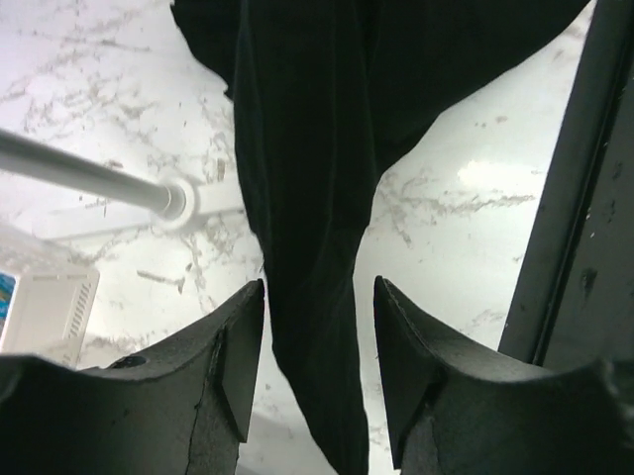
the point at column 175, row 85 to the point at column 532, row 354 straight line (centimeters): 44
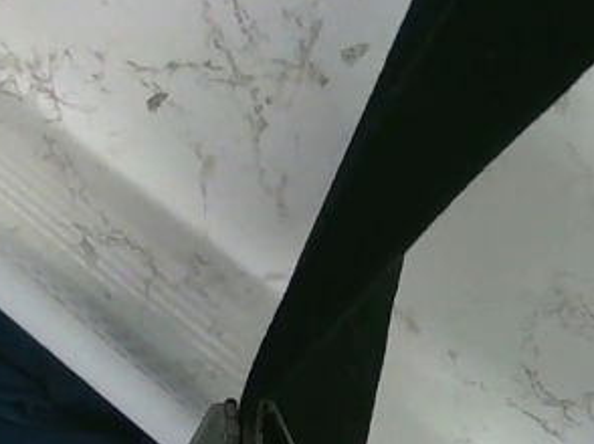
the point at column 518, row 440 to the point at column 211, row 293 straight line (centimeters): 14
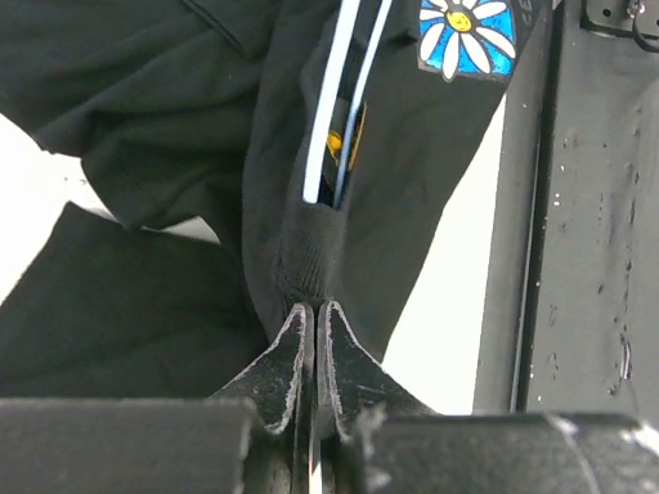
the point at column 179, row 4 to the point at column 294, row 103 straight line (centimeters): 13
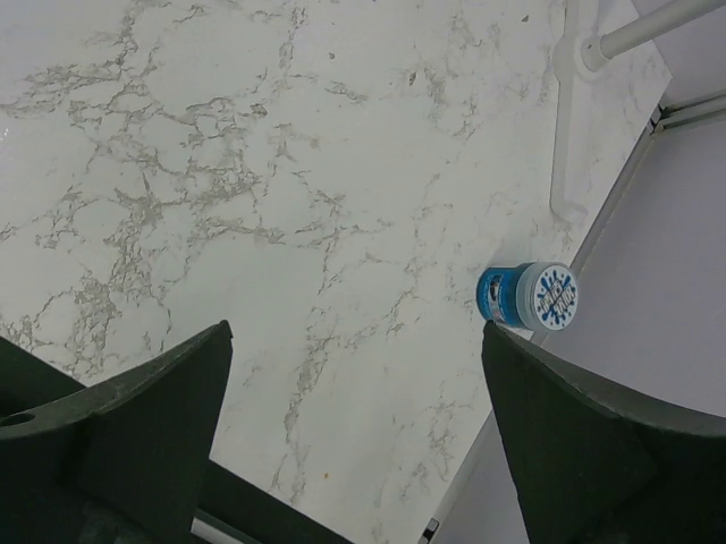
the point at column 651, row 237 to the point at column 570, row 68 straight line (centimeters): 22
